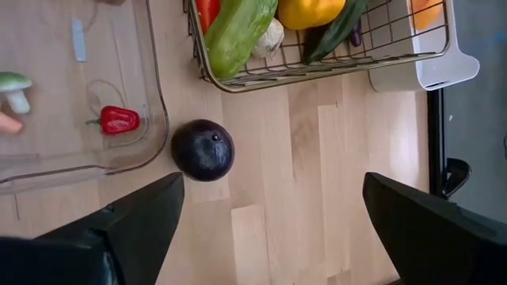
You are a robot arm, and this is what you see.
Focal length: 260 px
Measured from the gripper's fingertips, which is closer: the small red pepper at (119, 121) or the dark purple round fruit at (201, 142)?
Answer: dark purple round fruit
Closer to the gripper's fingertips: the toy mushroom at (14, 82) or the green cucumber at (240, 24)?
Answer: green cucumber
